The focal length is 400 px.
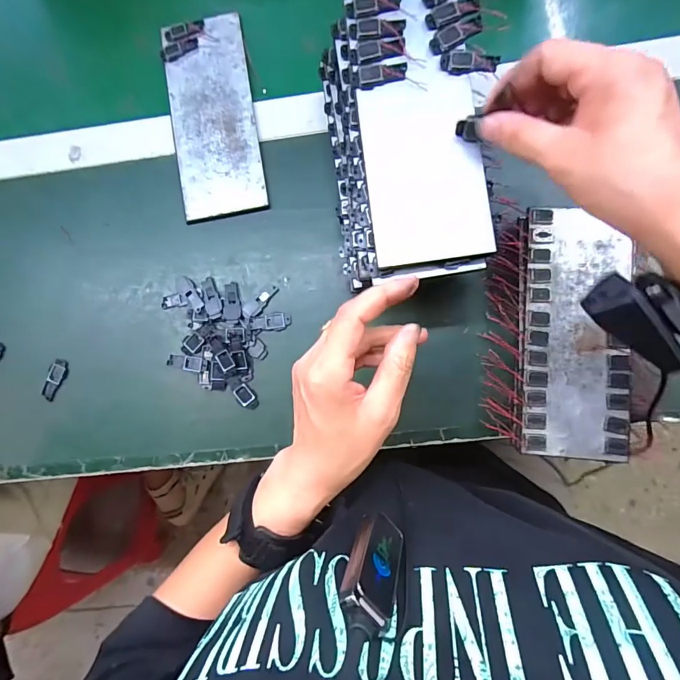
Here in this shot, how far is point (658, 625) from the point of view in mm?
175

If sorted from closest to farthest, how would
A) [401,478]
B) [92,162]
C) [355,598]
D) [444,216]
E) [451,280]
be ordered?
1. [355,598]
2. [444,216]
3. [401,478]
4. [451,280]
5. [92,162]

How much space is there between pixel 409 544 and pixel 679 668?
0.125 meters

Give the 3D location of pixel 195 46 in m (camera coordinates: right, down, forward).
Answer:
(-0.142, -0.288, 0.394)

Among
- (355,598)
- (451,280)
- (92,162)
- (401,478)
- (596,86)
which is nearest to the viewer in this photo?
(355,598)

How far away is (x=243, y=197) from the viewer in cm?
37.9

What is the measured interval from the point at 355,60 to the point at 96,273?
298mm

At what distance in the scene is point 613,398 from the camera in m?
0.321

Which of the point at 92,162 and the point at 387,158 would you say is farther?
the point at 92,162

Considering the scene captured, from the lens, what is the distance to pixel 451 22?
28.7 centimetres

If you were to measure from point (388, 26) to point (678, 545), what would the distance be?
1.229 m

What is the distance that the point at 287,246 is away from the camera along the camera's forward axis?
0.380 m

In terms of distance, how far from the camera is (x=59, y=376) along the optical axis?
381 mm

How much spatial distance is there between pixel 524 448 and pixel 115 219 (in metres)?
0.420

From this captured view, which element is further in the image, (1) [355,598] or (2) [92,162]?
(2) [92,162]

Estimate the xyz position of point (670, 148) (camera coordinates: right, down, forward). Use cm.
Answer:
(15.9, -9.2, 19.7)

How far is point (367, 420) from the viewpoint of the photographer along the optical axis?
24.5 centimetres

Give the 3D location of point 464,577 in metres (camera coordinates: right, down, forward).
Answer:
(0.067, 0.129, 0.219)

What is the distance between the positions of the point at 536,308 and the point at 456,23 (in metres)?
0.216

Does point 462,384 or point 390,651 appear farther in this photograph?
point 462,384

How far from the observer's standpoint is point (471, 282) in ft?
1.183

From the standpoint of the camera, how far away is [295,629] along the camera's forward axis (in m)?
0.199

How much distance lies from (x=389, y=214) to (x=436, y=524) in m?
0.211
